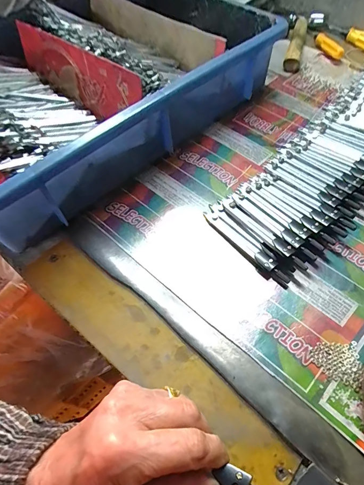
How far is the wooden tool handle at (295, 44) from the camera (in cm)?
47.3
